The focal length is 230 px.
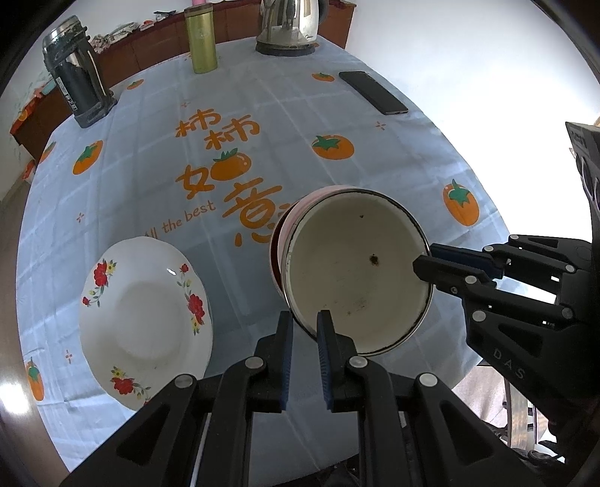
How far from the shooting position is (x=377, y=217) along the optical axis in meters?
0.161

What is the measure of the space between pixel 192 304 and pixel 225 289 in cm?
4.7

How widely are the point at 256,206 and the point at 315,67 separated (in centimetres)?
40.6

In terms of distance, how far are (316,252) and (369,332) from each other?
0.232 ft

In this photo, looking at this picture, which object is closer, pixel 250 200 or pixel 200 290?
pixel 200 290

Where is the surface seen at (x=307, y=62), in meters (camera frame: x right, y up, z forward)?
(0.012, 0.464, 0.400)

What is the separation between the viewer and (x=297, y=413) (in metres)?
0.199

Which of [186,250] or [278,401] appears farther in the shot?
[186,250]

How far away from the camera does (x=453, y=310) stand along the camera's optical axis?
0.811ft

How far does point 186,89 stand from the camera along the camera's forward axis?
339mm

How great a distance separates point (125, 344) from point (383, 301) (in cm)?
26.4

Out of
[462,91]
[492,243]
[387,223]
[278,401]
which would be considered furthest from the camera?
[462,91]

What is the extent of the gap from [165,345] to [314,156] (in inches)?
11.67

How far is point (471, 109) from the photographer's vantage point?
957mm

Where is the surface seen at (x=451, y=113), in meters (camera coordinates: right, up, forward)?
(1.045, 1.017, 1.127)

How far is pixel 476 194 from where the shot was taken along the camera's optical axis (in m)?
0.316

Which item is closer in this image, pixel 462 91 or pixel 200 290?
pixel 200 290

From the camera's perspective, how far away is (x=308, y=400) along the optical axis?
8.05 inches

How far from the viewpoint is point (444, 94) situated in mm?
1085

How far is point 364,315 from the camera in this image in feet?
0.561

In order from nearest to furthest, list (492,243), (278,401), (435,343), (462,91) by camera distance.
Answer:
1. (278,401)
2. (435,343)
3. (492,243)
4. (462,91)

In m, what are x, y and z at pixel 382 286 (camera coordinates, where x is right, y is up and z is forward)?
(0.064, -0.022, 0.176)

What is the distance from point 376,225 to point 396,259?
0.102 ft
